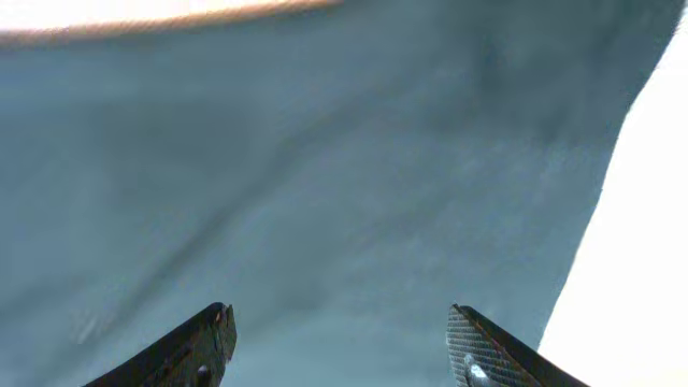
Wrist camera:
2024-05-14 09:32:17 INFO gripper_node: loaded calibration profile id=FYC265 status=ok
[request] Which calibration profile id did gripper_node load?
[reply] It loaded calibration profile FYC265.
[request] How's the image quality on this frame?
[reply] Blurry, with blown-out white areas.
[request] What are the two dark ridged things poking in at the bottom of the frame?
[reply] They're the gripper's own fingertips.
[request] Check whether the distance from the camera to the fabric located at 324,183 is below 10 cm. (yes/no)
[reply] No.
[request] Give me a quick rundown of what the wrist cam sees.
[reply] A wrinkled, dark blue-grey sheet of what looks like fabric fills most of the view, with bright white areas at the top left and along the right side. Two dark, ridged gripper fingertips poke in from the bottom edge, spread apart with nothing held between them.
